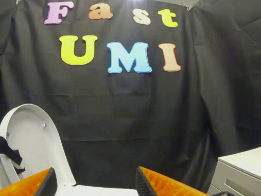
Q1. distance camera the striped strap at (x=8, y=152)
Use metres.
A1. 0.32

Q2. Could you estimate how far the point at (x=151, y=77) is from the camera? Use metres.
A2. 1.40

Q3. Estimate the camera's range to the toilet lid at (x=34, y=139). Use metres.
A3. 0.52

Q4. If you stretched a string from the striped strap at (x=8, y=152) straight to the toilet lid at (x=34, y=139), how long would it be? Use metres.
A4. 0.21

